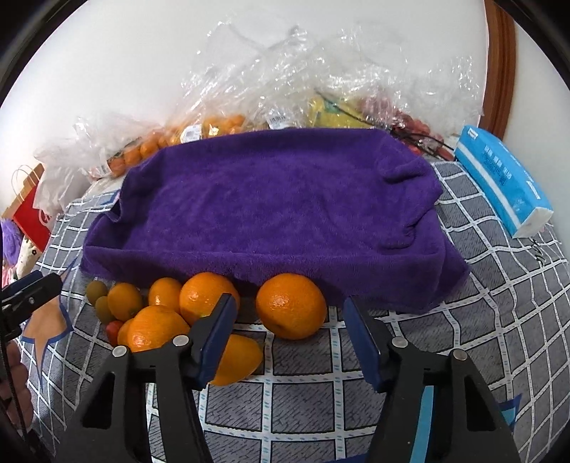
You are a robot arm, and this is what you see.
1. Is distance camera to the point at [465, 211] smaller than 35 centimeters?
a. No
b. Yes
b. Yes
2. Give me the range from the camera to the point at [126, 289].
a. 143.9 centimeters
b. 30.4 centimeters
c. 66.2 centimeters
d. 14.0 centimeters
d. 14.0 centimeters
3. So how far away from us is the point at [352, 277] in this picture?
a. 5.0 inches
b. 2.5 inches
a. 5.0 inches
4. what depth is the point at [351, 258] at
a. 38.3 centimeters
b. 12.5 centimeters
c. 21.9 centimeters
b. 12.5 centimeters
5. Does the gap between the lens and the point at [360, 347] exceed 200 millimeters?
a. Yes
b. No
b. No
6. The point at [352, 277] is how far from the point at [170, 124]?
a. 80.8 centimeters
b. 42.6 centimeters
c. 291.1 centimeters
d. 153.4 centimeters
b. 42.6 centimeters
